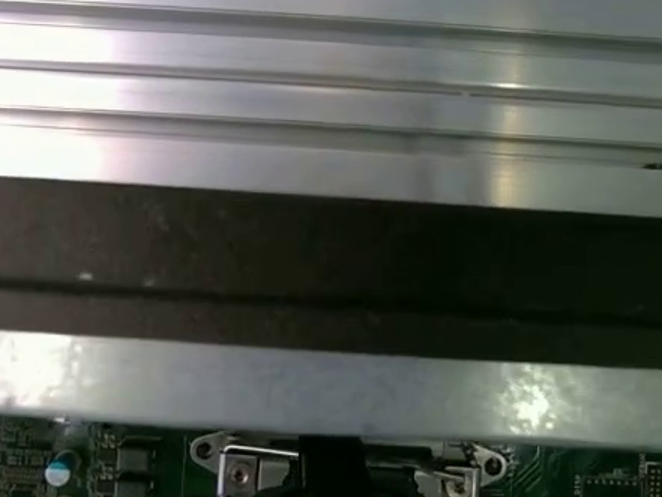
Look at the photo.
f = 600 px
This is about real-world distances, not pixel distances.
Any idea how far pixel (347, 126) is from pixel (119, 463)?

14.2 cm

Any idea how far pixel (306, 162) is from pixel (246, 0)?

6.5 cm

Any idea how far pixel (341, 144) is from pixel (337, 20)?

4.7 cm

What's the depth of pixel (246, 0) in this frame?

21.9 cm

So how far away from us is pixel (306, 162) in this picture?

22.7 cm

Please tell me the depth of pixel (341, 144) as seen from the camera.

22.8 cm

Pixel (185, 123) is less than 10 cm from camera, true?

no

is pixel (119, 463) more distant from the lens than pixel (337, 20)

no

